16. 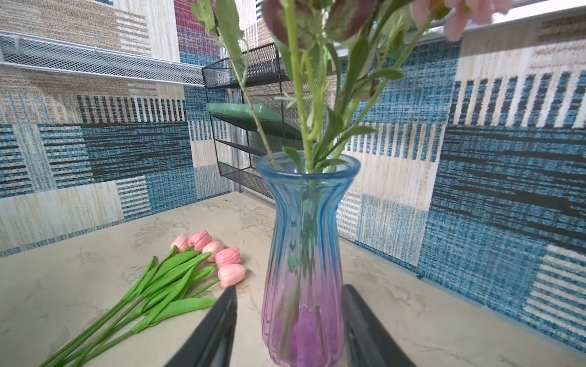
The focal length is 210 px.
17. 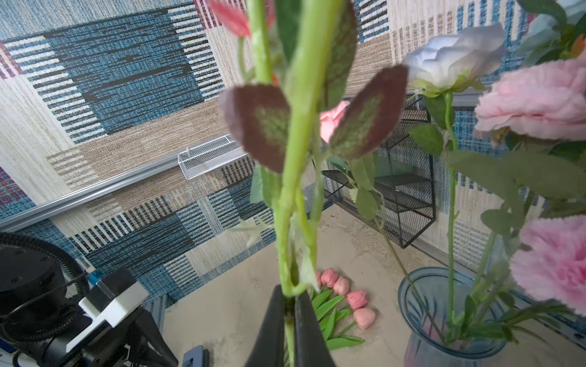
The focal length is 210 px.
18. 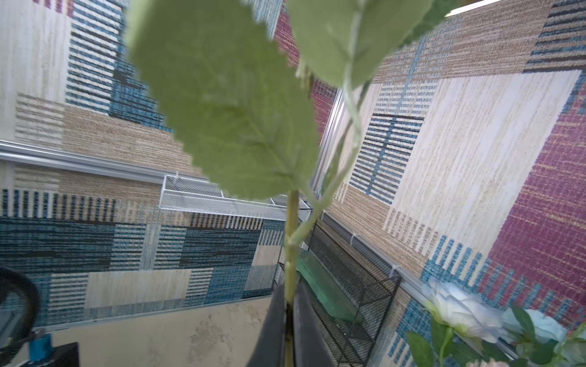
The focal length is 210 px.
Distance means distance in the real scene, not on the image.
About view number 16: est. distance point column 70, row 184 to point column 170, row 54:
416 millimetres.
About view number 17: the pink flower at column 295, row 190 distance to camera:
72 millimetres.
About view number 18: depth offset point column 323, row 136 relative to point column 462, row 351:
480 millimetres.
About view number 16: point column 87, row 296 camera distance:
335 millimetres.
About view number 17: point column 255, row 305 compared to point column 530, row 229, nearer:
Point column 530, row 229.
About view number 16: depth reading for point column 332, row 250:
209 millimetres.
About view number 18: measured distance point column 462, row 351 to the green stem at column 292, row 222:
379 millimetres.
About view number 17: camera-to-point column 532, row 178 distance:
153 millimetres.
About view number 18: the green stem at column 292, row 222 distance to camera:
86 millimetres.
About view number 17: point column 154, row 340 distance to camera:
278 millimetres.
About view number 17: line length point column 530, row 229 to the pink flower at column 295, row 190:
184 millimetres.
